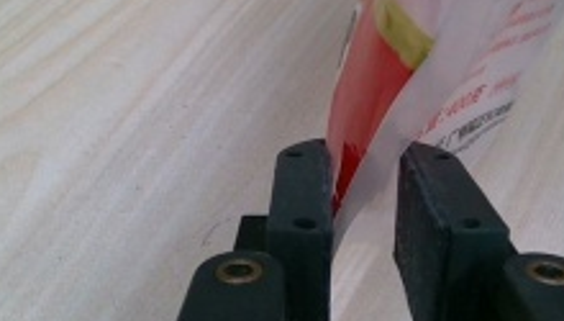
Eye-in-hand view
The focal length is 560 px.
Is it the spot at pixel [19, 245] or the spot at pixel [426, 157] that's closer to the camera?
That's the spot at pixel [426, 157].

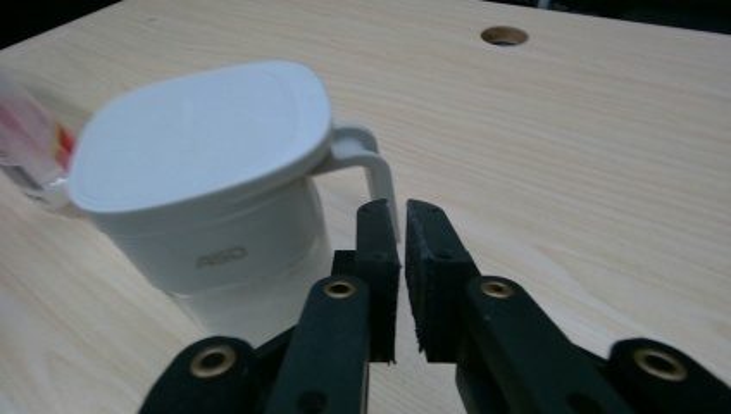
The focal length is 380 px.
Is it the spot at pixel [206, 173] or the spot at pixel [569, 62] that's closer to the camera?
That's the spot at pixel [206, 173].

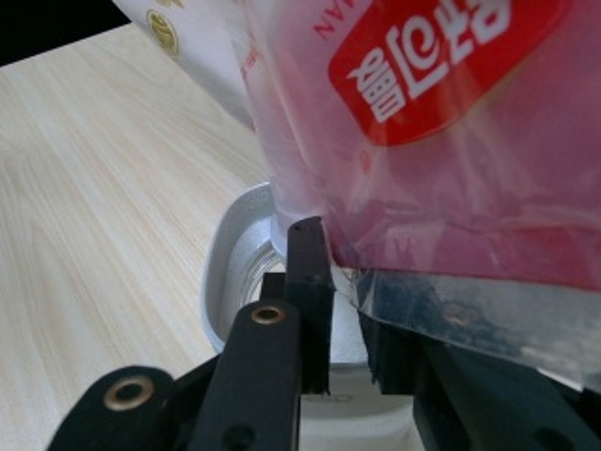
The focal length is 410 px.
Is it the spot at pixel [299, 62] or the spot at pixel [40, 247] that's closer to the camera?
That's the spot at pixel [299, 62].

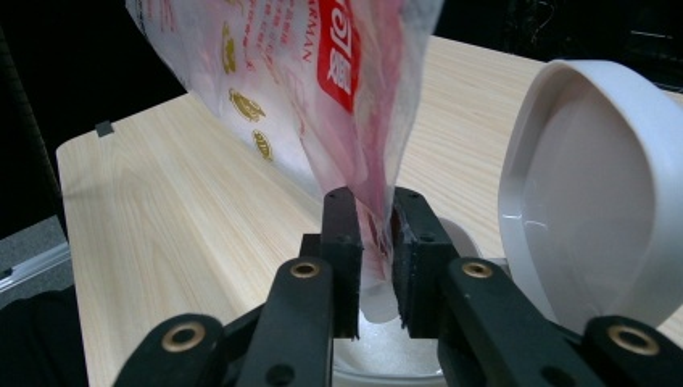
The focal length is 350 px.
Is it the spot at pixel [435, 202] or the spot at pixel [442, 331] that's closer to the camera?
That's the spot at pixel [442, 331].

